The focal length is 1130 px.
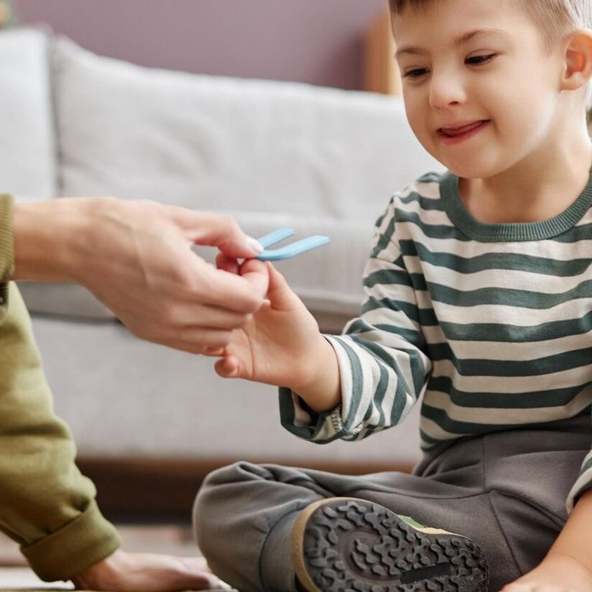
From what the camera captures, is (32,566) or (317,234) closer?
(32,566)

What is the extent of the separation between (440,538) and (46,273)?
36 cm

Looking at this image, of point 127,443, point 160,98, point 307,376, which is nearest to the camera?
point 307,376

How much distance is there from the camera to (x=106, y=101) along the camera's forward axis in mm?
2434

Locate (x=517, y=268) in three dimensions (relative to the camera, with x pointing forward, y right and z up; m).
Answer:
(1.04, 0.20, 0.02)

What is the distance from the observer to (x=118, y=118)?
2.41 m

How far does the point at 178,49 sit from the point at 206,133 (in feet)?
4.03

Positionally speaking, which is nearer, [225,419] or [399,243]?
[399,243]

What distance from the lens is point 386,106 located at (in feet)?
8.45

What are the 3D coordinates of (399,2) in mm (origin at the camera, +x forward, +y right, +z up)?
(1036, 95, 269)

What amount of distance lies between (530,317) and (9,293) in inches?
19.1

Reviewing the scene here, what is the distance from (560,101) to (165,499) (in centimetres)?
131

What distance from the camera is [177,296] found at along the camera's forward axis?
2.40ft

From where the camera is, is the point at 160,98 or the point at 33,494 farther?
the point at 160,98

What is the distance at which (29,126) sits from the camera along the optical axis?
2.33 metres

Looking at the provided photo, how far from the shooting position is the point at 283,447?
1.72 m

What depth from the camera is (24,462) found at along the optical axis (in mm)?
1019

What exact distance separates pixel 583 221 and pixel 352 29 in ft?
8.94

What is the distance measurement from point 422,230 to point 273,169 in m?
1.37

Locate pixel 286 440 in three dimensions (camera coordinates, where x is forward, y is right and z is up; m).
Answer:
(1.72, -0.01, -0.22)

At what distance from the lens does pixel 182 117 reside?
243 centimetres

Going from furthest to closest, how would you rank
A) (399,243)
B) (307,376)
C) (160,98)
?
1. (160,98)
2. (399,243)
3. (307,376)

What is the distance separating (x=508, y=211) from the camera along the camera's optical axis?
107cm
